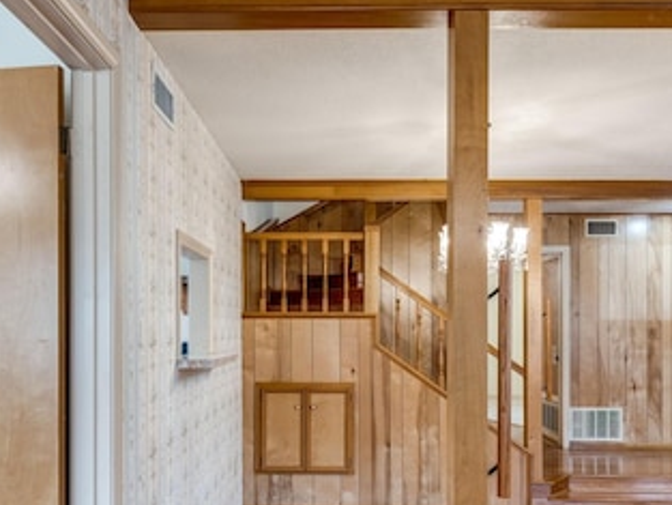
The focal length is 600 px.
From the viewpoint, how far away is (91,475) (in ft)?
5.92

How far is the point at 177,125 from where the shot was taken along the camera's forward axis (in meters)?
3.02

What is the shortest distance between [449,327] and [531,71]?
153cm

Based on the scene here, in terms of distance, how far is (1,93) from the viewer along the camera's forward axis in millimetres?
1957

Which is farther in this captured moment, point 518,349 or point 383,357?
point 518,349

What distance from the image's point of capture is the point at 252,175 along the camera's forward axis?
4.87 m

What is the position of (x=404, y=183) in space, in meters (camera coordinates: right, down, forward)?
(0.56, -0.53, 5.04)

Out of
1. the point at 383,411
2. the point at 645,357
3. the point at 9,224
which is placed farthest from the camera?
the point at 645,357

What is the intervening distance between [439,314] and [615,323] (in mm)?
2505

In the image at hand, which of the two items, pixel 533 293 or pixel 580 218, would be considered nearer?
pixel 533 293

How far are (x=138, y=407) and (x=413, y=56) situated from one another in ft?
6.21

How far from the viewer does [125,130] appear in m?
2.14

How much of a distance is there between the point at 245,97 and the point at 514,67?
4.44ft

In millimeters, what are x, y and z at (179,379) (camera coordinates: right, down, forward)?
(-740, 606, 2806)

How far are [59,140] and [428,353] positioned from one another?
4279 millimetres

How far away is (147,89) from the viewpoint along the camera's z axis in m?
2.47

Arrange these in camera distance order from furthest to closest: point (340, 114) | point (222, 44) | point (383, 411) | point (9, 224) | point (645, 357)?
point (645, 357)
point (383, 411)
point (340, 114)
point (222, 44)
point (9, 224)

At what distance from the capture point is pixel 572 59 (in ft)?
9.47

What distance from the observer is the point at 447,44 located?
2529 millimetres

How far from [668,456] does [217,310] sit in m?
4.76

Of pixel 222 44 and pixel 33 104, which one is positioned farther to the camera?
pixel 222 44

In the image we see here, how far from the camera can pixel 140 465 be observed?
2092 mm

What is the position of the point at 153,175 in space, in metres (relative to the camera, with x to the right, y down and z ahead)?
(-0.74, -0.30, 2.51)
